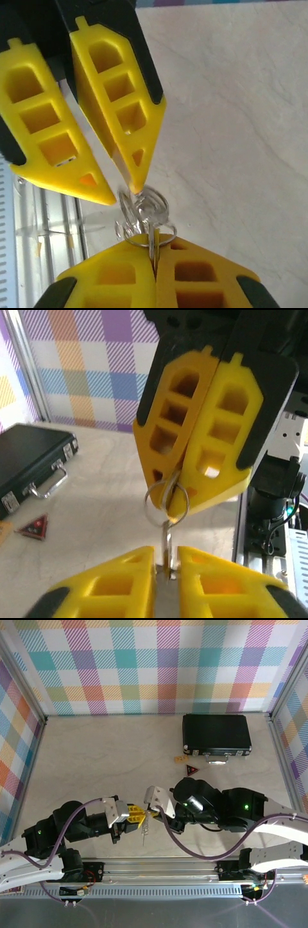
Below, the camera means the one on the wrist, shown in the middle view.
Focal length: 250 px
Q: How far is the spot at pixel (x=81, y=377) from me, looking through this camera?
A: About 84.1 cm from the camera.
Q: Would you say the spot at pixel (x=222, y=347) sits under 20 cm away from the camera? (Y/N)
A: Y.
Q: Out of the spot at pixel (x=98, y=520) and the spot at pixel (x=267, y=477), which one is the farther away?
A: The spot at pixel (x=98, y=520) is the farther one.
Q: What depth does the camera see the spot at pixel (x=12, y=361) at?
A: I'd estimate 82.3 cm.
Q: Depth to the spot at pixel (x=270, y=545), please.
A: The depth is 43.0 cm.
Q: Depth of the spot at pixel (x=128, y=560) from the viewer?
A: Its depth is about 8.0 cm.
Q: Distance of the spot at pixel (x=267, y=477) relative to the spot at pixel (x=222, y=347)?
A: Approximately 35.8 cm.
